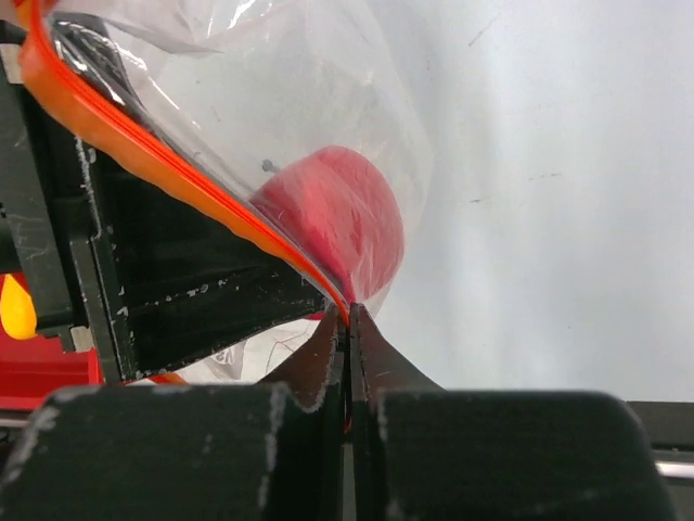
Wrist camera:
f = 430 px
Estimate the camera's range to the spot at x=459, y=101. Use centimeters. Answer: Roughly 37.1 cm from the viewpoint.
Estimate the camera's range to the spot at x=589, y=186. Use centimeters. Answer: Approximately 33.5 cm.
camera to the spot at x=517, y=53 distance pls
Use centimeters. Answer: Estimated at 35.5 cm.
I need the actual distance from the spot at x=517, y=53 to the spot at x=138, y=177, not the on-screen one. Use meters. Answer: ~0.330 m
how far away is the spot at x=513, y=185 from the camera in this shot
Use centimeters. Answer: Looks like 35.4 cm.
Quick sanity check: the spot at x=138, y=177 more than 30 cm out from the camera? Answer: no
